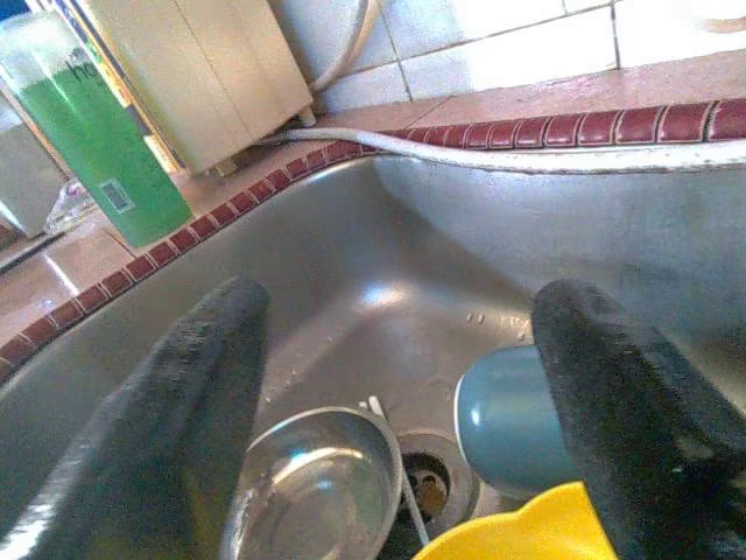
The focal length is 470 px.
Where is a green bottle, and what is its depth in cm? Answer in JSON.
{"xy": [48, 69], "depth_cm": 32.8}
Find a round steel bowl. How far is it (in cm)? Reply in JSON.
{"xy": [317, 495], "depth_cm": 32.4}
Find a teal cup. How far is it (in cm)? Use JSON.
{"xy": [508, 432], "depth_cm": 22.0}
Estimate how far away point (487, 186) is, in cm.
28.9
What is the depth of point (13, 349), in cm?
31.7
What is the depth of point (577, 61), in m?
0.299
